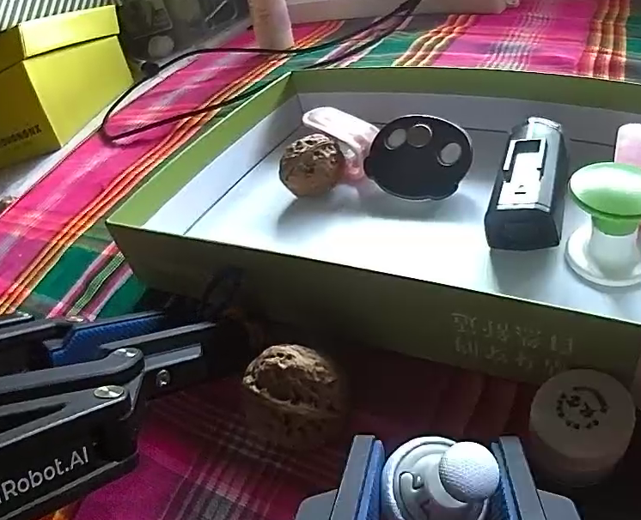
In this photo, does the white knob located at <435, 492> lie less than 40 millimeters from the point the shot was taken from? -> nope
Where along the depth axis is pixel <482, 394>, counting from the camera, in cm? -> 14.4
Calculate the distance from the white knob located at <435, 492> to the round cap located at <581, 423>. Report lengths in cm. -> 4.1
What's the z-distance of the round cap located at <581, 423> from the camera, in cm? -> 11.0
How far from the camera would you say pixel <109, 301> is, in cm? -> 23.8
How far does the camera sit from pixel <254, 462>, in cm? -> 15.0
